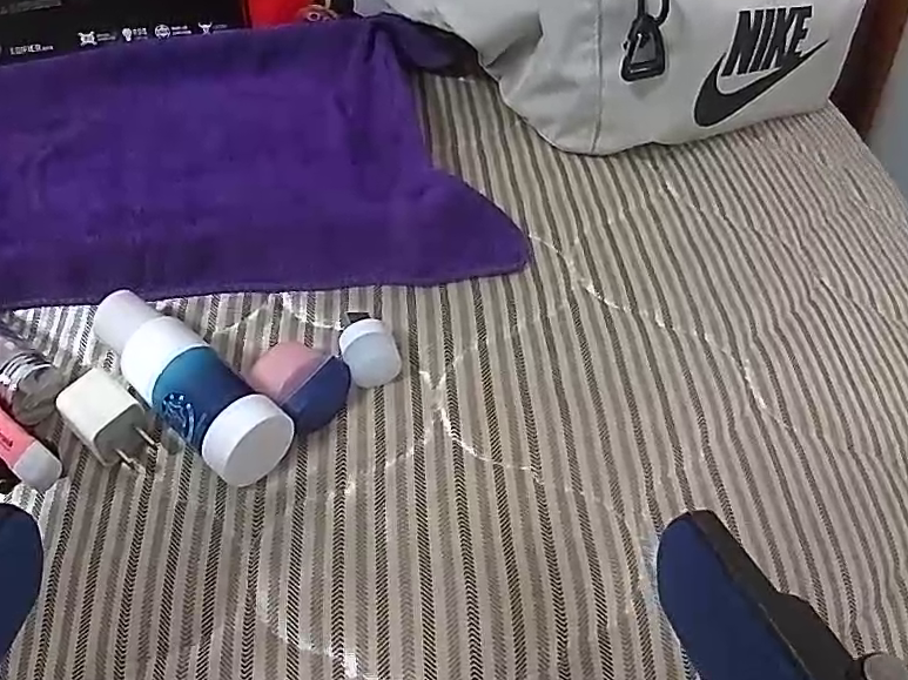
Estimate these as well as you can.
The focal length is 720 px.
the blue-labelled white bottle at pixel (195, 394) width = 34 mm
the blue-labelled white bottle at pixel (195, 394) z distance from camera = 272 mm
the purple towel at pixel (241, 160) depth (from camera) = 418 mm
